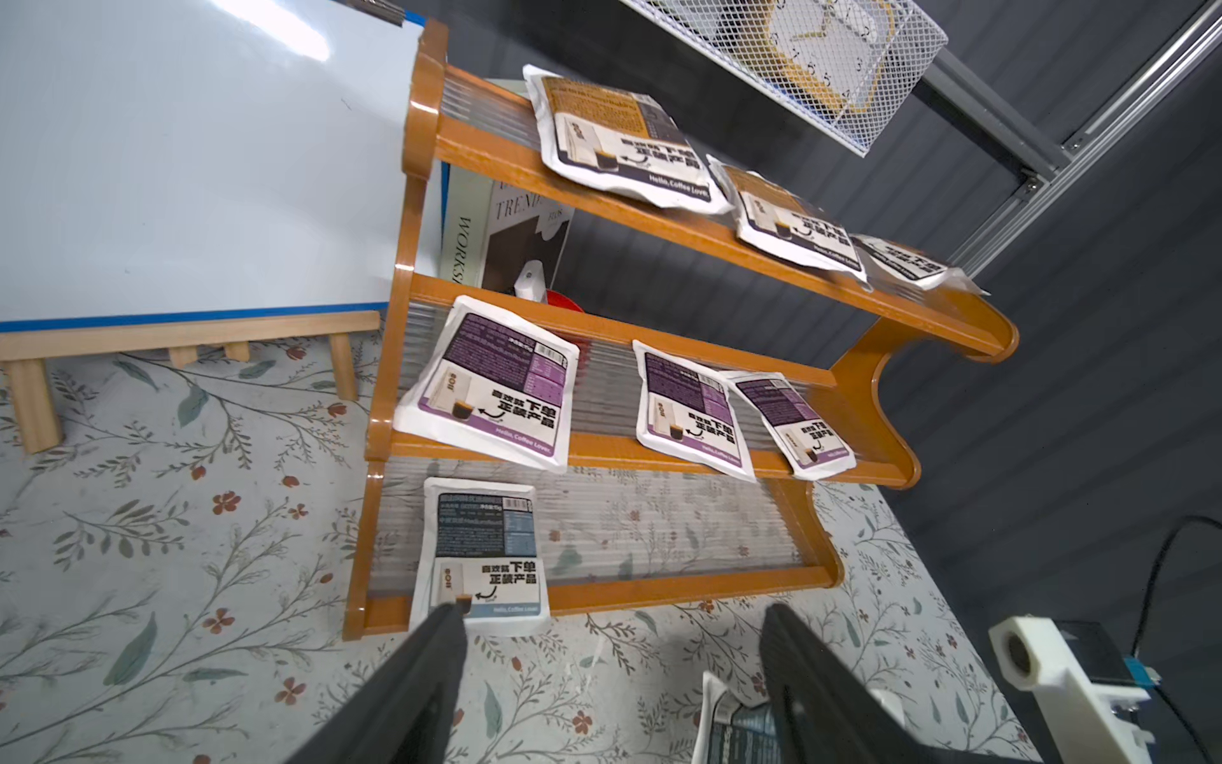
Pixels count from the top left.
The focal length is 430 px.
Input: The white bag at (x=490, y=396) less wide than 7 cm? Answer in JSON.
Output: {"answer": false}
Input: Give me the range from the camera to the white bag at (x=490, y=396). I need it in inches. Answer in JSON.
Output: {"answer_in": 10}
